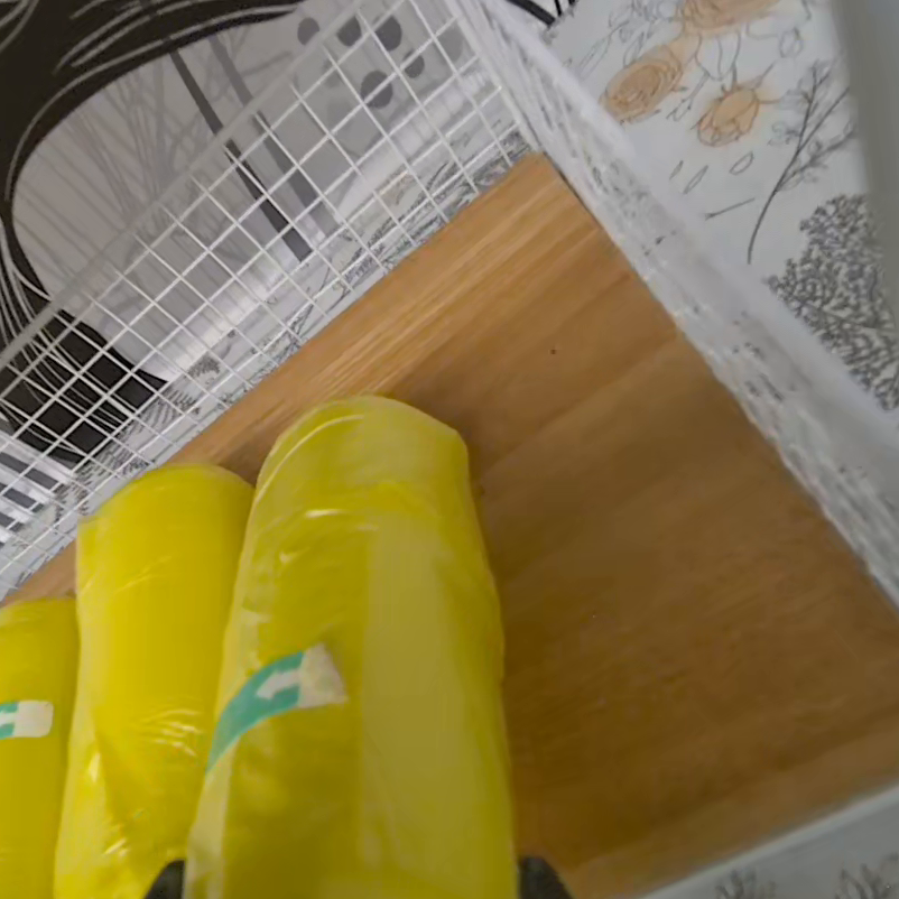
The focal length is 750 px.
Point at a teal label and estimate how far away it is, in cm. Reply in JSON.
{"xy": [278, 696], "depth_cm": 9.9}
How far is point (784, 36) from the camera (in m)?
0.215
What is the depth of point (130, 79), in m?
0.306
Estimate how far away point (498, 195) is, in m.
0.240
